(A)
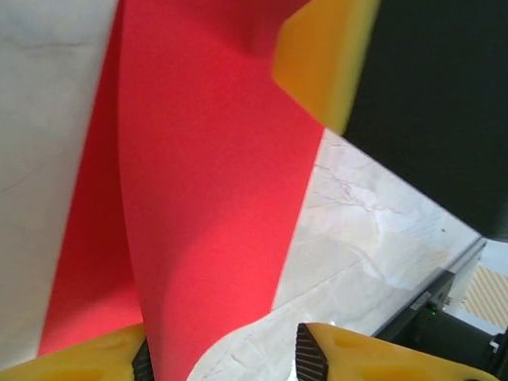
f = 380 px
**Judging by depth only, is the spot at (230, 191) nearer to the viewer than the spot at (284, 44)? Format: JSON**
{"answer": false}

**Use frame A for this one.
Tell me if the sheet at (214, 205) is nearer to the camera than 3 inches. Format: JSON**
{"answer": false}

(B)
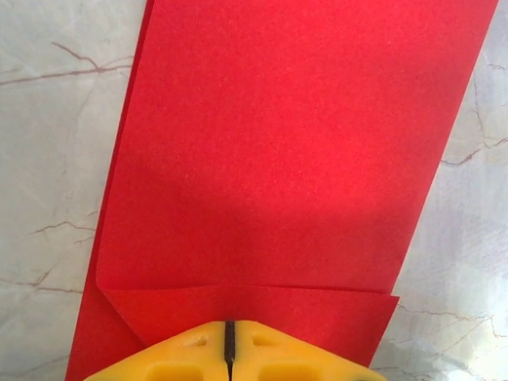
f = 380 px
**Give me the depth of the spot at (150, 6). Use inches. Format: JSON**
{"answer_in": 2.6}

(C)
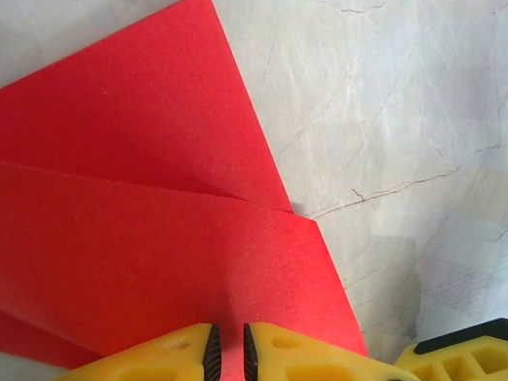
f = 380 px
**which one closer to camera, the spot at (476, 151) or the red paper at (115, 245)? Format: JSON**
{"answer": "red paper at (115, 245)"}

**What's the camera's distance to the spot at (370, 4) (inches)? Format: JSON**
{"answer_in": 4.1}

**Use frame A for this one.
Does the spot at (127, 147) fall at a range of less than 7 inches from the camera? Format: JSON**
{"answer": true}

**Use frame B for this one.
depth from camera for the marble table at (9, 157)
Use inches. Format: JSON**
{"answer_in": 2.3}

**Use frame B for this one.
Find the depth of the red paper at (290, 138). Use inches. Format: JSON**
{"answer_in": 3.5}

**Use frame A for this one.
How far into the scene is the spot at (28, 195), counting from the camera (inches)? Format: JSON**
{"answer_in": 3.0}

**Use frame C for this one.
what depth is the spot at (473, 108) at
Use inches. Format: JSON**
{"answer_in": 6.1}

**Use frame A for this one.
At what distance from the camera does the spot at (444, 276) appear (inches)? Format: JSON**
{"answer_in": 17.8}

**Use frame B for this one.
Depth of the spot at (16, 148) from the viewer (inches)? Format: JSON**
{"answer_in": 2.3}

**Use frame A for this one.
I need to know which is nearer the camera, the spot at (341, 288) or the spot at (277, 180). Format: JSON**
{"answer": "spot at (277, 180)"}

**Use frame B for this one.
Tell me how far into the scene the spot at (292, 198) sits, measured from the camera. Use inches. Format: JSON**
{"answer_in": 3.7}

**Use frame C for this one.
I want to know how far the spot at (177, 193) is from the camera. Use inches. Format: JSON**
{"answer_in": 3.0}

